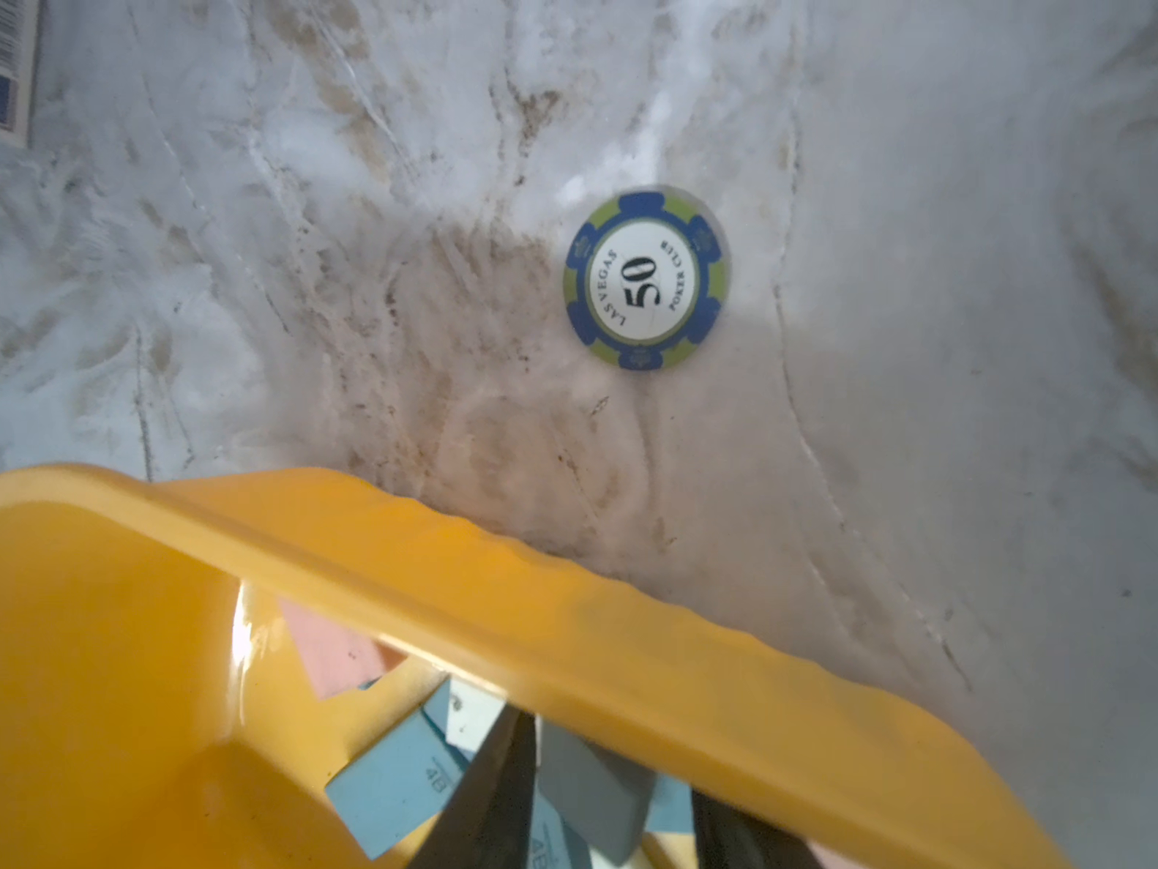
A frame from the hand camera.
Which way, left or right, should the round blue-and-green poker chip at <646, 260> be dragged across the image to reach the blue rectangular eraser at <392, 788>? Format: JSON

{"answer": "left"}

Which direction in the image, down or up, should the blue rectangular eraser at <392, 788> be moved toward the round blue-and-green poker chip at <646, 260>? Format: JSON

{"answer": "up"}

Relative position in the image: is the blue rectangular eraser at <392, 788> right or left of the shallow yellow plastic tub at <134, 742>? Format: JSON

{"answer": "right"}

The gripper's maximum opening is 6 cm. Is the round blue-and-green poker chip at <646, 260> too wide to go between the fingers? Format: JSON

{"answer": false}

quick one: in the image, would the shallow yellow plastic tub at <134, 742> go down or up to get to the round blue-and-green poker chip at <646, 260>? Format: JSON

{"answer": "up"}

